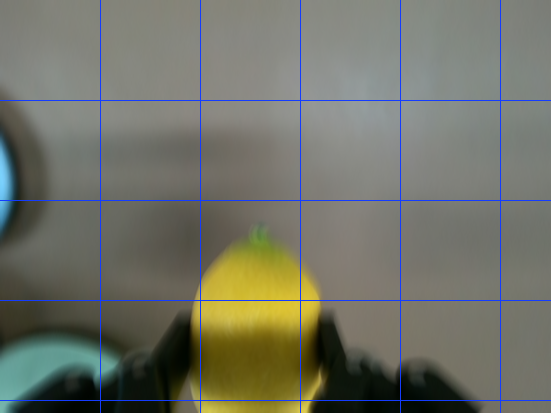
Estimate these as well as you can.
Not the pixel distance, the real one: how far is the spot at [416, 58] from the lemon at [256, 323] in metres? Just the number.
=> 0.273
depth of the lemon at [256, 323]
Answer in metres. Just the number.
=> 0.140
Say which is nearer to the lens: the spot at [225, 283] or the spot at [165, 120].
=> spot at [225, 283]
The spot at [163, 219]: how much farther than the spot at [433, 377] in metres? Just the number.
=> 0.235
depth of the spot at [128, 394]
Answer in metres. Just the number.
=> 0.095
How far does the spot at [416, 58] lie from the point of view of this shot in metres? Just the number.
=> 0.294
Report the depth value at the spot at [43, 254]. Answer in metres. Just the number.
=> 0.349
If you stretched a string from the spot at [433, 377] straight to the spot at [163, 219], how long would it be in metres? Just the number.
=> 0.289
